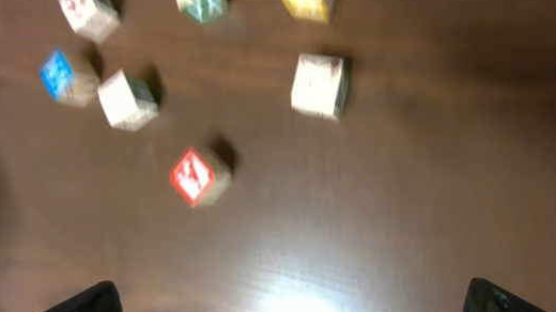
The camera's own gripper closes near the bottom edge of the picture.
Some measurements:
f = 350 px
To bring the fingertips to the wooden block at <321, 82>, the gripper must move 2.2 cm right, 3.7 cm up and 16.3 cm forward.
